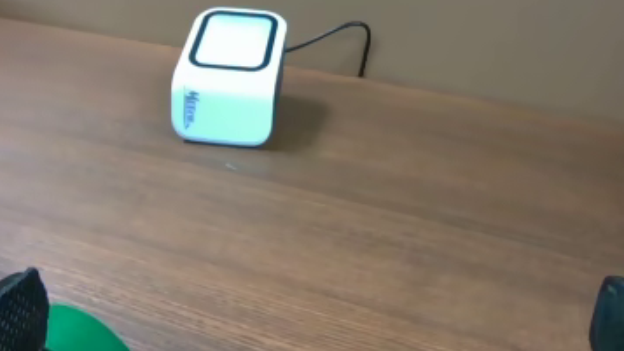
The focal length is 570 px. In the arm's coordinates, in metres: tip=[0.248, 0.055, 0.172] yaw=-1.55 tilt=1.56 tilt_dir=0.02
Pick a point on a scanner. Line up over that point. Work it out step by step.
Scanner: at (233, 77)
Going straight down, the gripper lands: below the picture
Offset right in the picture ≈ -0.066 m
Offset up in the picture ≈ 0.373 m
Picture right, in the arm's axes = (cos(yaw), sin(yaw)) = (cos(-1.55), sin(-1.55)) = (0.021, -1.000)
Picture up, in the arm's axes = (-sin(yaw), cos(yaw)) = (1.000, 0.021)
Move = offset right × picture right + offset up × picture up = -0.066 × (0.021, -1.000) + 0.373 × (1.000, 0.021) = (0.372, 0.074) m
Target = tip + move = (0.248, 0.055) + (0.372, 0.074) = (0.620, 0.129) m
Length of the move = √(0.372² + 0.074²) = 0.379 m
Lined up before moving (within 0.02 m)? 0.379 ≥ 0.02, so no
